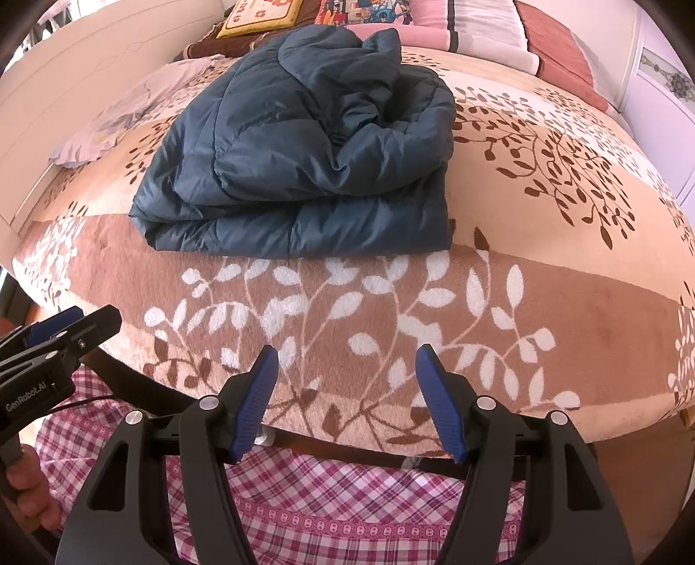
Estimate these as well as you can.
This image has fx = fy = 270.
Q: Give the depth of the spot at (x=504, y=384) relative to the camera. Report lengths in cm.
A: 16.4 cm.
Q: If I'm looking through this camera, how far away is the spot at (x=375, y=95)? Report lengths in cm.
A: 16.2 cm.
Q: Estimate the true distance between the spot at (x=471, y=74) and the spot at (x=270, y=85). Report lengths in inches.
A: 24.5 in.
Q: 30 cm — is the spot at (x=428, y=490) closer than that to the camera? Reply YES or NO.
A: YES.
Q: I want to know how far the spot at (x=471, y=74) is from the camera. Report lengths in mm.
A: 466 mm.
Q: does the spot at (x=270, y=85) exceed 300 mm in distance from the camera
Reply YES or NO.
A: NO.
